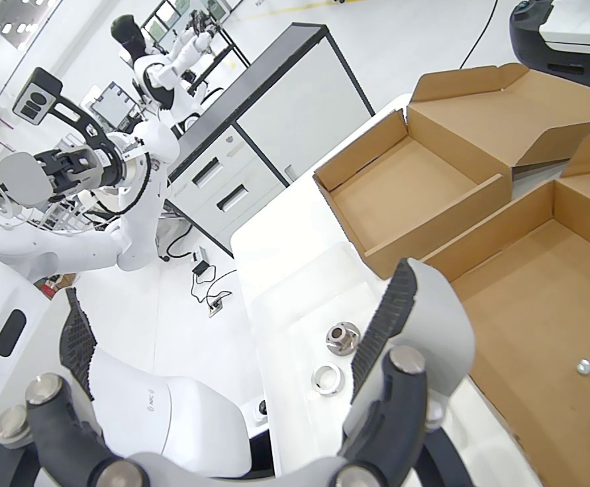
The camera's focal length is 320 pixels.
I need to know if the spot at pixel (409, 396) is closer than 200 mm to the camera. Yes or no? yes
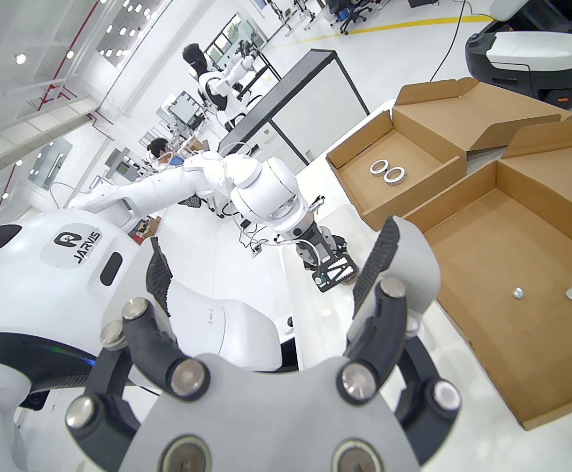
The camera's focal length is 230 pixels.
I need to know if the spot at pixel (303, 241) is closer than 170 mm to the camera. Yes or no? no
